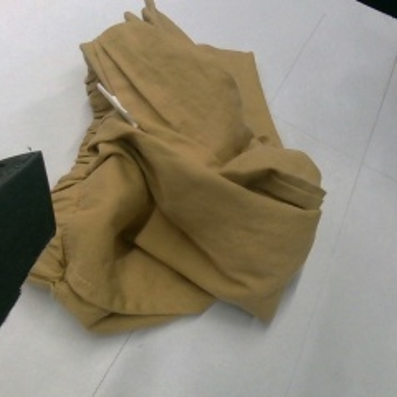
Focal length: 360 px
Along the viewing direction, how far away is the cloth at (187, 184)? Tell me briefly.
From where the picture was taken, the cloth at (187, 184) is about 6.9 inches away.
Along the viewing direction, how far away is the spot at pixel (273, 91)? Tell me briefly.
From where the picture was taken, the spot at pixel (273, 91) is about 12.7 inches away.
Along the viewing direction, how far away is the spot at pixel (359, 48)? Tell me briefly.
From where the picture was taken, the spot at pixel (359, 48) is about 15.1 inches away.
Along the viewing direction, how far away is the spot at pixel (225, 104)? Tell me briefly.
From where the picture was taken, the spot at pixel (225, 104) is about 7.8 inches away.
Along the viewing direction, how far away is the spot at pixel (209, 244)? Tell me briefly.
From where the picture was taken, the spot at pixel (209, 244) is about 7.4 inches away.
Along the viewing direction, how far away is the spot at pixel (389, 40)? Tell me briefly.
From where the picture was taken, the spot at pixel (389, 40) is about 15.9 inches away.
